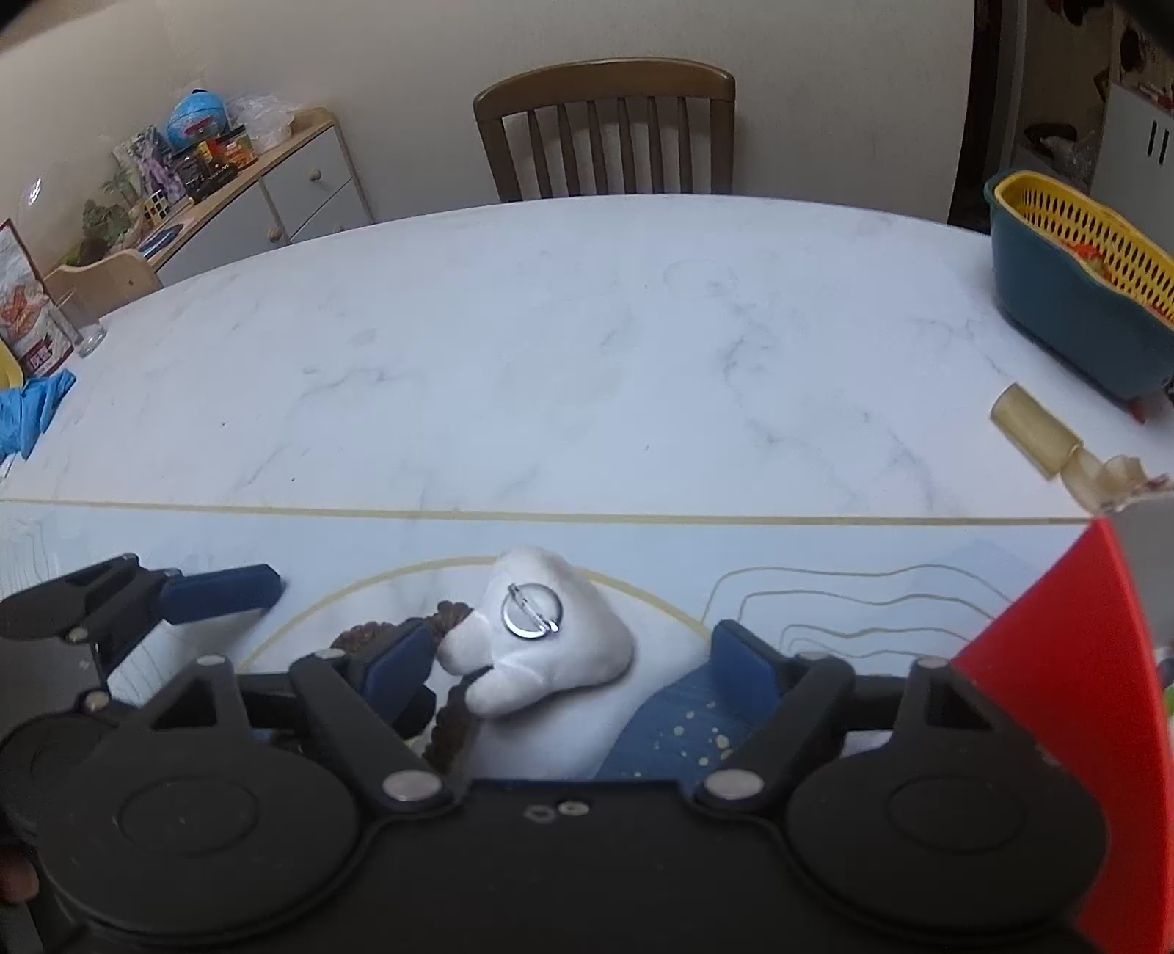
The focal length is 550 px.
At which pixel can you see a white plush brooch, and how far away, in centimeters?
(553, 646), 16.0cm
Point to the marble table, then give the depth in centimeters.
(550, 353), 28.0cm
